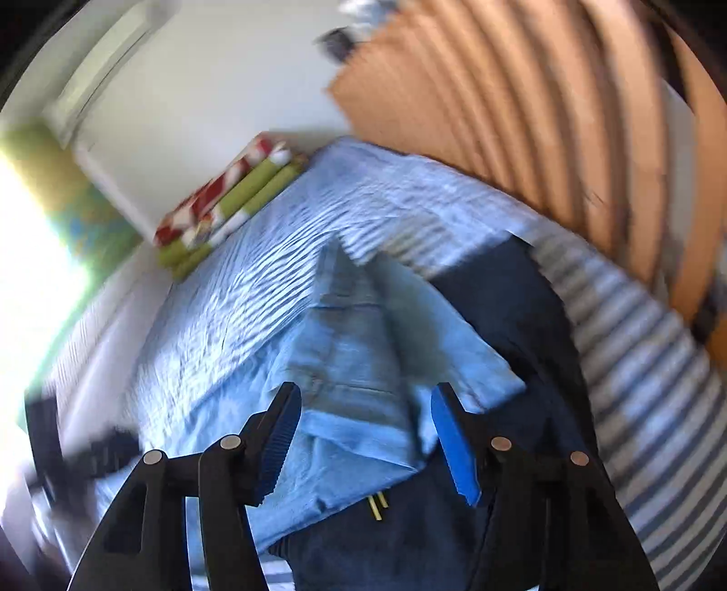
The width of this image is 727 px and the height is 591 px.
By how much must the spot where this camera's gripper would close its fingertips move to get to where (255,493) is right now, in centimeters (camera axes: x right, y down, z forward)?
(-2.8, 1.0, -7.3)

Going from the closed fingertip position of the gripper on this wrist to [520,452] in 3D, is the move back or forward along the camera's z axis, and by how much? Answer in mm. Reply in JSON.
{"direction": "back", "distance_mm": 65}

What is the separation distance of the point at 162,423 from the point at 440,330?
0.557 m

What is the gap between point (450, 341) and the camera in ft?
0.723

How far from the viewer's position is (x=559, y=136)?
17.7 cm

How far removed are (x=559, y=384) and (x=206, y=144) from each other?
5.685 feet

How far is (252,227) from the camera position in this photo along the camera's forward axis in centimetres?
93.7

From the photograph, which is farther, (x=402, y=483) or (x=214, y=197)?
(x=214, y=197)

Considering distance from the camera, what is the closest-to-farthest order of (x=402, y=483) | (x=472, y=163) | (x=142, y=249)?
(x=402, y=483)
(x=472, y=163)
(x=142, y=249)

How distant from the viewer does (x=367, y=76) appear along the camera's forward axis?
0.464 meters

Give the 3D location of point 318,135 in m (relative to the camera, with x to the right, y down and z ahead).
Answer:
(-0.240, -0.949, 1.301)

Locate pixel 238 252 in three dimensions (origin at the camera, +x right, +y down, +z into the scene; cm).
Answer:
(-39.6, -18.6, 82.3)

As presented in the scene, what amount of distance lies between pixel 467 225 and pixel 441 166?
0.210 m

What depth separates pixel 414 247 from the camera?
1.127 feet

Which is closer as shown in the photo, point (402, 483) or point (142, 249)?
point (402, 483)

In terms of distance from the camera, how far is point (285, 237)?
0.645 meters

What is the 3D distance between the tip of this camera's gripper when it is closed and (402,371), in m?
0.102

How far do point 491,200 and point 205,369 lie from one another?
21.26 inches

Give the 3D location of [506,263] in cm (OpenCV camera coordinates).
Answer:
(13.5, -4.4, 23.7)

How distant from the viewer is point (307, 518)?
0.187m

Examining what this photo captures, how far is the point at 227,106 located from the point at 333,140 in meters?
0.640

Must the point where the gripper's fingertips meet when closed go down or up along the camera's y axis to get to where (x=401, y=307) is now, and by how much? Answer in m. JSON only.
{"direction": "up", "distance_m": 0.040}

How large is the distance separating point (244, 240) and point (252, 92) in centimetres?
94.5

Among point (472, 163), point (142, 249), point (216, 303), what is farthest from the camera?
point (142, 249)

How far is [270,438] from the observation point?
0.074 m

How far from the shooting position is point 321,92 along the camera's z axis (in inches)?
44.81
